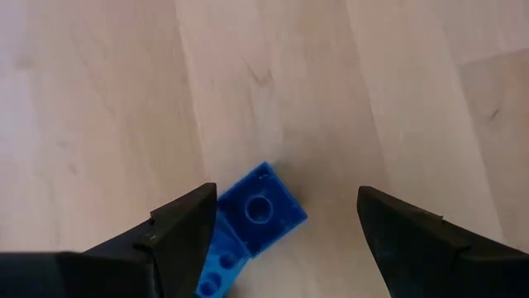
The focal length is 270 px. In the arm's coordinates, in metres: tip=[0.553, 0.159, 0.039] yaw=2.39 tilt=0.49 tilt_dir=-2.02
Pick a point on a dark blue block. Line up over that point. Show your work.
Dark blue block: at (263, 209)
Where the gripper would land: (293, 196)
Gap right in the image ≈ -0.014 m
Gap up in the image ≈ -0.006 m
Image right, in the arm's axes = (cos(yaw), sin(yaw)) = (cos(2.39), sin(2.39)) = (-0.731, 0.683)
Image up, in the arm's axes = (-sin(yaw), cos(yaw)) = (-0.683, -0.731)
Move = gap right × image right + gap up × image up = -0.014 × (-0.731, 0.683) + (-0.006) × (-0.683, -0.731) = (0.014, -0.005) m
New position = tip + move = (0.553, 0.159) + (0.014, -0.005) = (0.567, 0.154) m
Distance to move = √(0.014² + (-0.005)²) = 0.015 m
Lined up already (within 0.02 m)? 0.015 < 0.02, so yes
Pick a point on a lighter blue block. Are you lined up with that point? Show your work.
Lighter blue block: at (216, 266)
Where the gripper would land: (293, 196)
Gap right in the image ≈ -0.035 m
Gap up in the image ≈ -0.033 m
Image right, in the arm's axes = (cos(yaw), sin(yaw)) = (cos(2.39), sin(2.39)) = (-0.731, 0.683)
Image up, in the arm's axes = (-sin(yaw), cos(yaw)) = (-0.683, -0.731)
Move = gap right × image right + gap up × image up = -0.035 × (-0.731, 0.683) + (-0.033) × (-0.683, -0.731) = (0.048, 0.000) m
New position = tip + move = (0.553, 0.159) + (0.048, 0.000) = (0.601, 0.159) m
Distance to move = √(0.048² + 0.000²) = 0.048 m
Lined up (within 0.02 m)? 0.048 ≥ 0.02, so no
